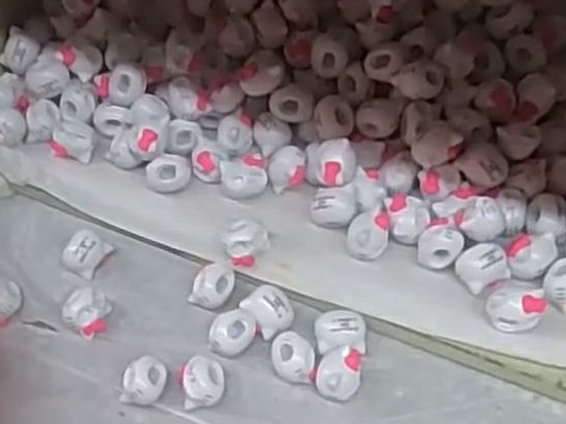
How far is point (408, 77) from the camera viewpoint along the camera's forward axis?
17.39 inches

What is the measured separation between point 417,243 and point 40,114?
0.236 metres

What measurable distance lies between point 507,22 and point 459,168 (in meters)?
0.102

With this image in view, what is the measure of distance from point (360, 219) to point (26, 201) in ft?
0.680

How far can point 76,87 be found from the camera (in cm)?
47.8

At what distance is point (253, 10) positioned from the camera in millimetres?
481

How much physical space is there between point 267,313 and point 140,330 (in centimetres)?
7.1

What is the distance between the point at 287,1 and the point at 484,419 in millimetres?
260

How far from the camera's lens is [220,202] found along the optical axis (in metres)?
0.455

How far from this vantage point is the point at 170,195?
0.457 m

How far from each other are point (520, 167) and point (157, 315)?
212 millimetres

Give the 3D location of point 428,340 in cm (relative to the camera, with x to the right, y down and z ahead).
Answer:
(7.4, 6.7, 40.6)

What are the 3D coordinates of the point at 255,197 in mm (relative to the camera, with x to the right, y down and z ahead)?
(-17, -8, 455)

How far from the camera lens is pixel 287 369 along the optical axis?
0.386 meters

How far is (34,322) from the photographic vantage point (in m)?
0.417

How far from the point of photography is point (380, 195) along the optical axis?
0.431 metres

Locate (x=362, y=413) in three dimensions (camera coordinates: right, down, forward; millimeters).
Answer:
(39, 101, 387)

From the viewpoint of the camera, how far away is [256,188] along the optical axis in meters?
0.447
